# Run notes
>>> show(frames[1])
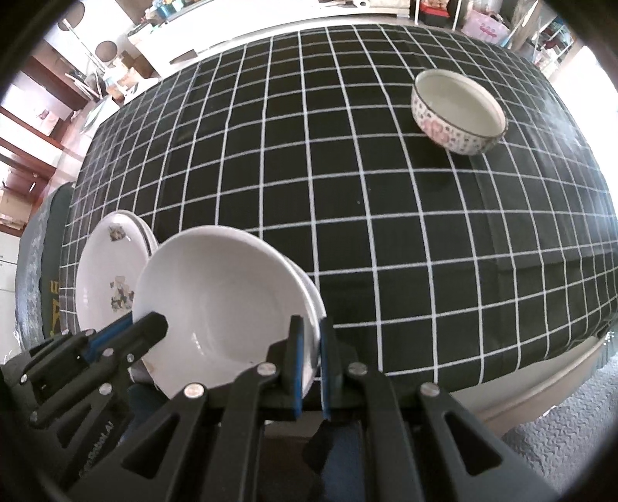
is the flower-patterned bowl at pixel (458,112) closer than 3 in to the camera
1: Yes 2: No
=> 2
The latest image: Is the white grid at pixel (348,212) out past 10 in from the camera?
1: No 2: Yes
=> 1
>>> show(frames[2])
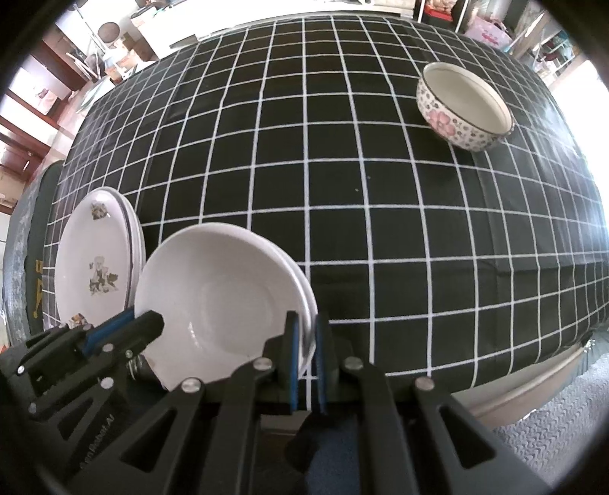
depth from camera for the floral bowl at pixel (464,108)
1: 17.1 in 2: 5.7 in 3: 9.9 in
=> 2
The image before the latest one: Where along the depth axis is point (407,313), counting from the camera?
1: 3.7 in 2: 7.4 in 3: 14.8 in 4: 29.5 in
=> 2
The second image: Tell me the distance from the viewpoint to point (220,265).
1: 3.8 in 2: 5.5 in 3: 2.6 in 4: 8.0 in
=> 2
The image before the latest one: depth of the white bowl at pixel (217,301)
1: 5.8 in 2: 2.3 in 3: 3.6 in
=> 1
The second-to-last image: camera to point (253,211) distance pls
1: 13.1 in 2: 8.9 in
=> 2
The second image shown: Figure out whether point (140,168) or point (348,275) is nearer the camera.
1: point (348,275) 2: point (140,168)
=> 1
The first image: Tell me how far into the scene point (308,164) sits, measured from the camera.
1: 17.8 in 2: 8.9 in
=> 2
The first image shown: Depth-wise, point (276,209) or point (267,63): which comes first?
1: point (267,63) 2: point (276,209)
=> 2
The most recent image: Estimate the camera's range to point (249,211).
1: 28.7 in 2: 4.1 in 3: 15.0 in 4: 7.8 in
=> 4
